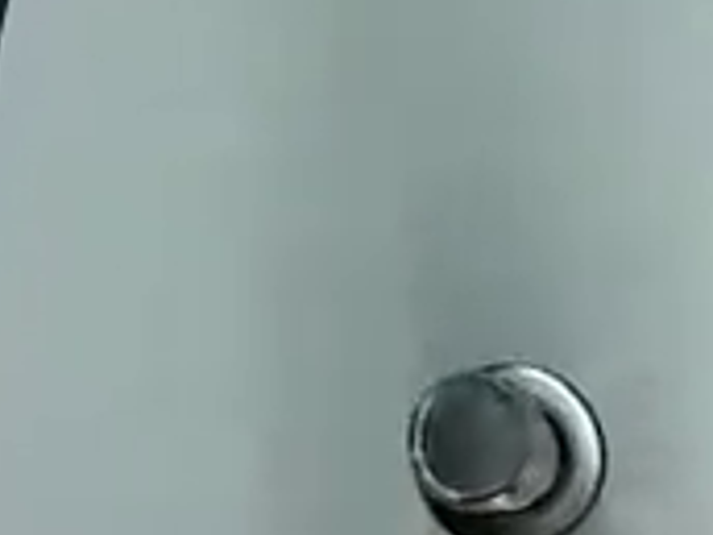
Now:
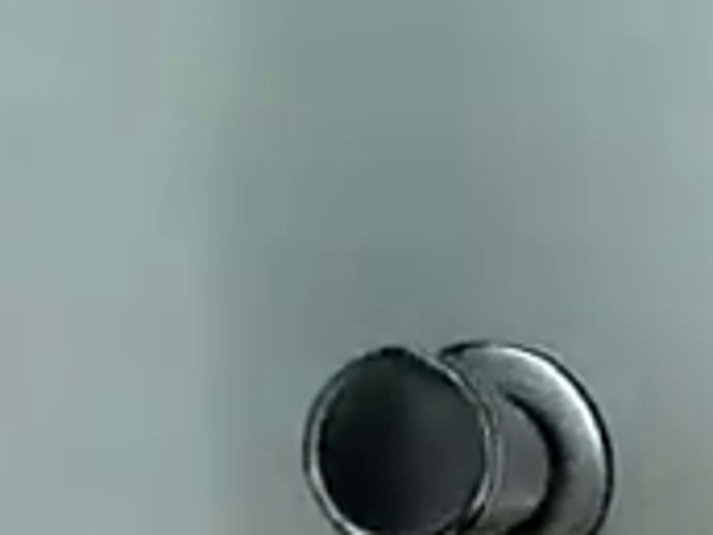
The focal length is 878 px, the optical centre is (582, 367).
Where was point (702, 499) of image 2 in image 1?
[679, 495]
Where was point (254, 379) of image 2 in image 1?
[323, 383]
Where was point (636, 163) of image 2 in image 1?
[638, 224]
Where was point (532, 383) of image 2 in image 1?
[550, 397]
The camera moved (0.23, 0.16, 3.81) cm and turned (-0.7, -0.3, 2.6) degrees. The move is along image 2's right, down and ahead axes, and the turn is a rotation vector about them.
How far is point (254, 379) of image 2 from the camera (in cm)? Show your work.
In image 1: (323, 383)
Lens distortion: too large to triangulate
Depth by eye: about 14.6 cm
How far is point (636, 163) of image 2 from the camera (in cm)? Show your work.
In image 1: (638, 224)
Lens distortion: small
With the camera's turn undone = (638, 224) rotated by (0.7, 0.3, -2.6) degrees = (636, 210)
Parallax in y = 210 - 163 = 47 px
Pixels from centre = 210 - 367 = -157 px
Depth = (focal length * move down - pixels from centre * move ahead) / parallax = (878 * 0.16 - (-157) * 3.81) / 47 = (140.48 - (-598.17)) / 47 = 738.65 / 47 = 15.7 cm
